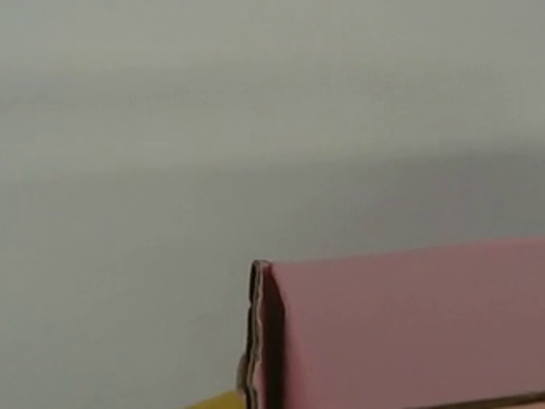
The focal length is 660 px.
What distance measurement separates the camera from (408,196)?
342 millimetres

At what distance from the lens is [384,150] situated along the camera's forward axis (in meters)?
0.36

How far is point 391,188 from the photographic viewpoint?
1.133 feet

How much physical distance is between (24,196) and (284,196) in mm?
132

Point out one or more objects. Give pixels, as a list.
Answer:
- paper box [522,320]

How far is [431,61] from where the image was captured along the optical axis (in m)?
0.41

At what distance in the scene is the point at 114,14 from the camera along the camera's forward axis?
42.6 centimetres

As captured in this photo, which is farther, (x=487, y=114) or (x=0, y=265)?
(x=487, y=114)

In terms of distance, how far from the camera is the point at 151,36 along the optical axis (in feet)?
1.35

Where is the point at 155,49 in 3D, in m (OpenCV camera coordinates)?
(-0.072, -0.096, 0.407)

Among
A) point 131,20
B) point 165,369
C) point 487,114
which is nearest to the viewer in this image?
point 165,369

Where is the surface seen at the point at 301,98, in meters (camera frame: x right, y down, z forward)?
(0.017, -0.063, 0.384)

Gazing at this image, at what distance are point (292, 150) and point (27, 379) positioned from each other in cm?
17.3

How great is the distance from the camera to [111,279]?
1.023 feet

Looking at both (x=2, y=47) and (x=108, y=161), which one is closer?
(x=108, y=161)

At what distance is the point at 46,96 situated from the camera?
38.1 cm

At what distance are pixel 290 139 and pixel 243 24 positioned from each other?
0.336 ft

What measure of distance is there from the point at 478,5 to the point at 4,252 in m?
0.33
